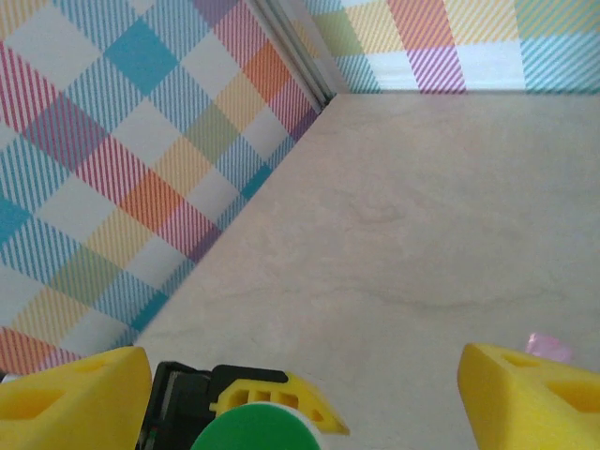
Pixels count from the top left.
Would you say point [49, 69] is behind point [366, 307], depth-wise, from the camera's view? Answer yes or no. Yes
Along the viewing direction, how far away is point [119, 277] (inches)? 26.9 inches
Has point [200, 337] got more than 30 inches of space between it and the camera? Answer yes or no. No
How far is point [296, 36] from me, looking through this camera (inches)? 28.9 inches
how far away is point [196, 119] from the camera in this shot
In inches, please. 27.2 inches
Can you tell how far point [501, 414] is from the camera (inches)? 2.9 inches
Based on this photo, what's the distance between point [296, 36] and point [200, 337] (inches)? 23.5 inches
